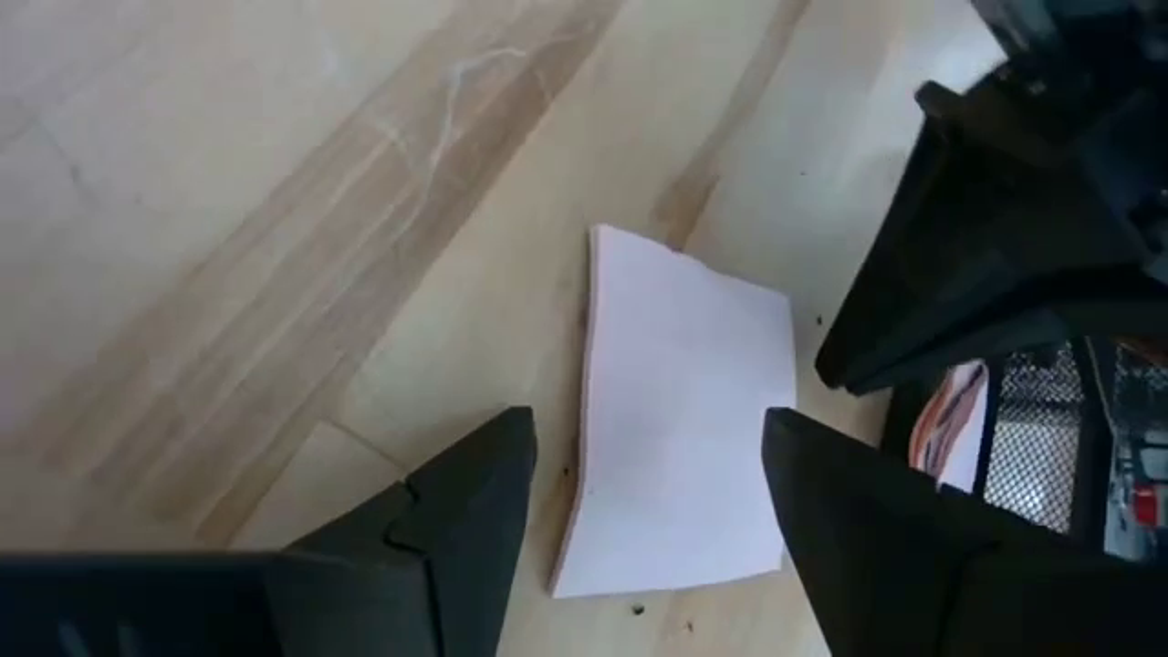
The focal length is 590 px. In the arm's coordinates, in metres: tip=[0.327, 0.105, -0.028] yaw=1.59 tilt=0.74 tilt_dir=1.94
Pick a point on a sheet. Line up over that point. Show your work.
Sheet: pixel (685, 420)
Spot straight below the gripper: (608, 420)
Error right in the picture ~ 0.020 m
Error up in the picture ~ -0.003 m
Picture right, in the arm's axes = (cos(yaw), sin(yaw)) = (cos(1.59), sin(1.59)) = (-0.019, 1.000)
Picture up, in the arm's axes = (-sin(yaw), cos(yaw)) = (-1.000, -0.019)
Move = error right * picture right + error up * picture up = 0.020 * (-0.019, 1.000) + (-0.003) * (-1.000, -0.019) = (0.003, 0.020) m
Goal = tip + move = (0.327, 0.105) + (0.003, 0.020) = (0.330, 0.125) m
Distance to move = sqrt(0.003**2 + 0.020**2) = 0.02022 m
Lined up before moving (within 0.02 m)? 0.02022 >= 0.02, so no
